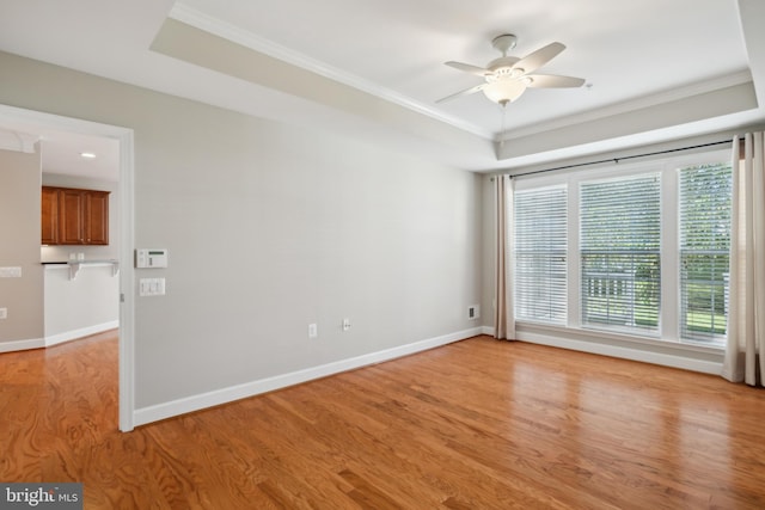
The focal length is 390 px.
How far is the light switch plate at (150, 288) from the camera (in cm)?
292.6
